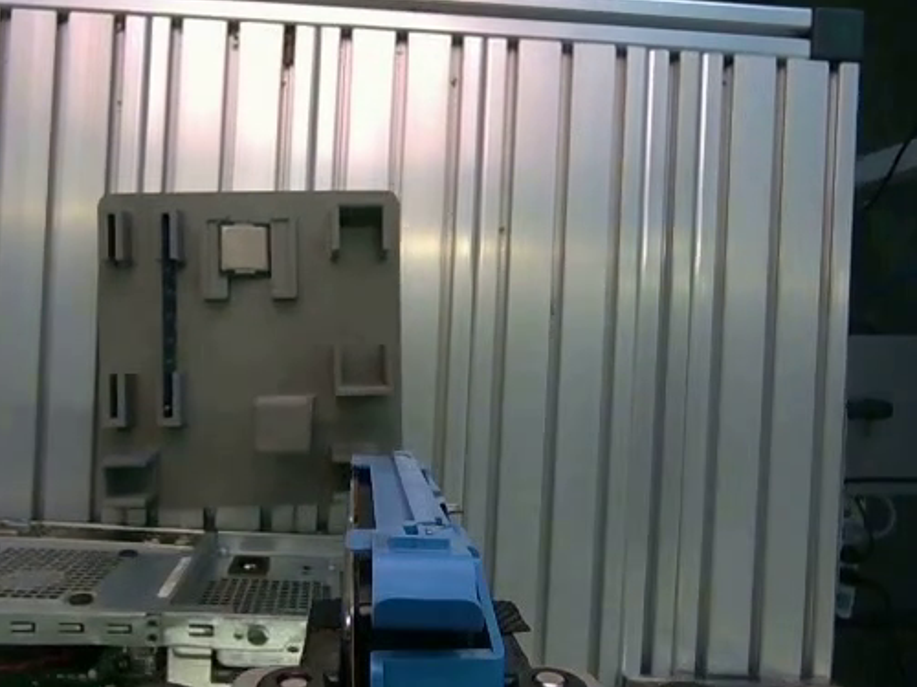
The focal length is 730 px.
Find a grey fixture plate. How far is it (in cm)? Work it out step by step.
Location: (244, 345)
Opposite edges: (246, 193), (246, 530)
Apparent span = 530 − 193 = 337 px
True span ≈ 23.5 cm
Distance from the camera = focal length × true span / apparent span = 730 × 23.5 / 337 = 50.9 cm
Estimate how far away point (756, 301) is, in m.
0.526
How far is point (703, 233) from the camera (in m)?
0.525
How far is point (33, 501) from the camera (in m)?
0.505
